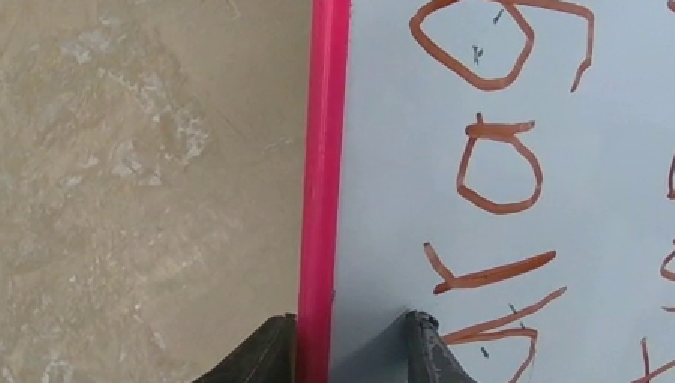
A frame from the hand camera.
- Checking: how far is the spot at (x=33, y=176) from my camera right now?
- 30 cm.
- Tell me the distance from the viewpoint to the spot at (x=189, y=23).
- 30 cm.
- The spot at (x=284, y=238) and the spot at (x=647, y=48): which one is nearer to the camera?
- The spot at (x=647, y=48).
